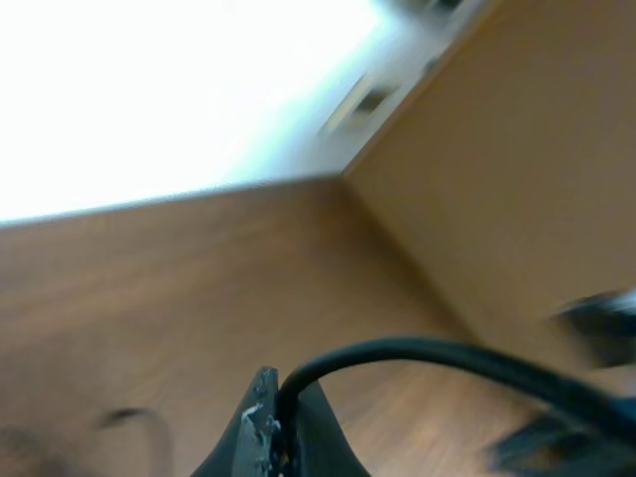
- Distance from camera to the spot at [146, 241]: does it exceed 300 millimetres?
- yes
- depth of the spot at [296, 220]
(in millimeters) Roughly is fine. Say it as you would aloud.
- eight hundred eight millimetres
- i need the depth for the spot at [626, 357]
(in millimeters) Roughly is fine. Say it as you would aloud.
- two hundred seventy-four millimetres
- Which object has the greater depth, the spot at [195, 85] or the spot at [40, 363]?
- the spot at [195, 85]
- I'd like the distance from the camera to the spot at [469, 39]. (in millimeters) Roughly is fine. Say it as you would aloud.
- eight hundred thirty-nine millimetres
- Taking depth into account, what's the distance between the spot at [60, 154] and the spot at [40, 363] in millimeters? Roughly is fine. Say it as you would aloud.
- two hundred fifteen millimetres
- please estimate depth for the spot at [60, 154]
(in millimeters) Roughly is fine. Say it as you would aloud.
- four hundred forty-two millimetres
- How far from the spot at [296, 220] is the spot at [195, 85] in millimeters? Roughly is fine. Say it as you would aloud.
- three hundred sixty-three millimetres
